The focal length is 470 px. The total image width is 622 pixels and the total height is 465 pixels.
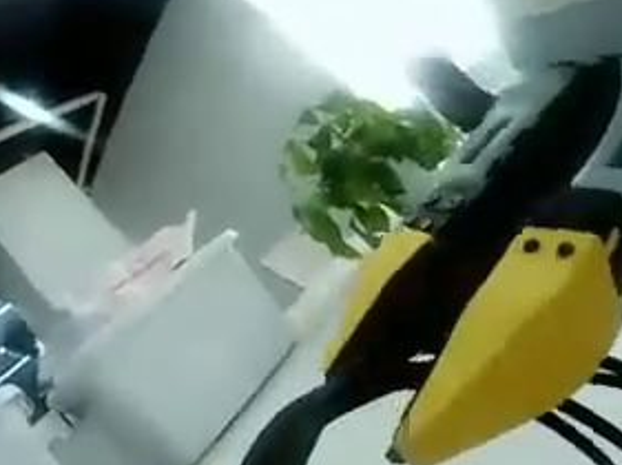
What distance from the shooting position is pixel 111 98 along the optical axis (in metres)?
3.359

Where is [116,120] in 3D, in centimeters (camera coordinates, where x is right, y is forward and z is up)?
(-153.7, 347.9, 93.9)

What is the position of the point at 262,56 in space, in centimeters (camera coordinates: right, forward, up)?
(-26.2, 271.2, 107.9)

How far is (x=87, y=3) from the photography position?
2446mm

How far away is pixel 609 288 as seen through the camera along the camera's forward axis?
8.0 cm

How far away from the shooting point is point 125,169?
3.689 meters

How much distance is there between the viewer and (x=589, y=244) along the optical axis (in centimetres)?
8.0

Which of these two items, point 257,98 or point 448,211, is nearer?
point 448,211

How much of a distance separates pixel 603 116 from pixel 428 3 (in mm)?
2426

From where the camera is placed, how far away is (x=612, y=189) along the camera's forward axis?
0.288 ft

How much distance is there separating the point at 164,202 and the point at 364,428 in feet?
11.499

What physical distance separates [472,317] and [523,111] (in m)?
0.082

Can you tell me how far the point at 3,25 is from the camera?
2.045 metres

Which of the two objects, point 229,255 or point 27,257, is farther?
point 27,257

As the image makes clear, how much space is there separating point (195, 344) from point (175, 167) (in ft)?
9.560

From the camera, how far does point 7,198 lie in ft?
8.666

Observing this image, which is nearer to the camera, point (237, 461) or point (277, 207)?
point (237, 461)

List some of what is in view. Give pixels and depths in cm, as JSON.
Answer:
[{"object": "leafy green plant", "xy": [361, 160], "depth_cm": 88.8}]
